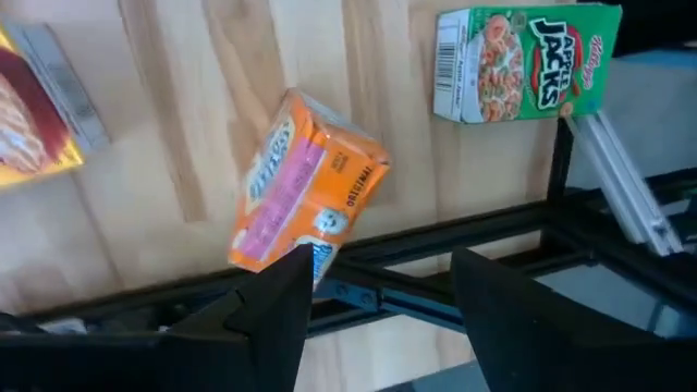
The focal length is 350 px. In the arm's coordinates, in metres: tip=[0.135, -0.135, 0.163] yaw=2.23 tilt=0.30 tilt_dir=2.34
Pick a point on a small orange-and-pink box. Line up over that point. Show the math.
Small orange-and-pink box: pixel (308, 179)
Spot straight below the gripper: (348, 217)
Offset right in the image ≈ -0.016 m
Offset up in the image ≈ 0.017 m
Image right, in the arm's axes = (cos(yaw), sin(yaw)) = (cos(2.23), sin(2.23)) = (-0.612, 0.790)
Image up, in the arm's axes = (-sin(yaw), cos(yaw)) = (-0.790, -0.612)
Move = offset right × image right + offset up × image up = -0.016 × (-0.612, 0.790) + 0.017 × (-0.790, -0.612) = (-0.004, -0.023) m
New position = tip + move = (0.135, -0.135) + (-0.004, -0.023) = (0.131, -0.158) m
Length of the move = √((-0.004)² + (-0.023)²) = 0.023 m
Already lined up (within 0.02 m)? 0.023 ≥ 0.02, so no
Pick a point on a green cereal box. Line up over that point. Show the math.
Green cereal box: pixel (522, 60)
Spot straight below the gripper: (348, 217)
Offset right in the image ≈ 0.142 m
Offset up in the image ≈ 0.067 m
Image right, in the arm's axes = (cos(yaw), sin(yaw)) = (cos(2.23), sin(2.23)) = (-0.612, 0.790)
Image up, in the arm's axes = (-sin(yaw), cos(yaw)) = (-0.790, -0.612)
Move = offset right × image right + offset up × image up = 0.142 × (-0.612, 0.790) + 0.067 × (-0.790, -0.612) = (-0.140, 0.071) m
New position = tip + move = (0.135, -0.135) + (-0.140, 0.071) = (-0.005, -0.064) m
Length of the move = √((-0.140)² + 0.071²) = 0.157 m
Already lined up (within 0.02 m)? 0.157 ≥ 0.02, so no
